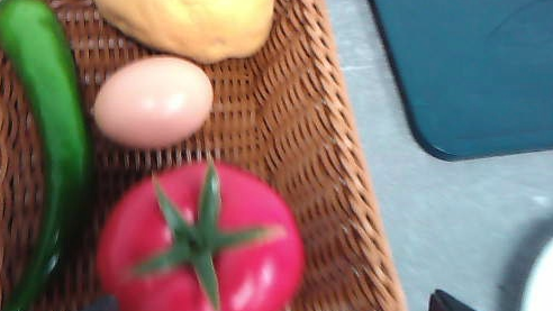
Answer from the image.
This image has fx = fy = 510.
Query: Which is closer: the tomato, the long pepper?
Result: The tomato is closest.
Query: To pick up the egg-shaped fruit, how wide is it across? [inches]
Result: Around 2.3 in across.
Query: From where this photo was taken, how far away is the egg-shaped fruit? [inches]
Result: I'd say 9.8 in.
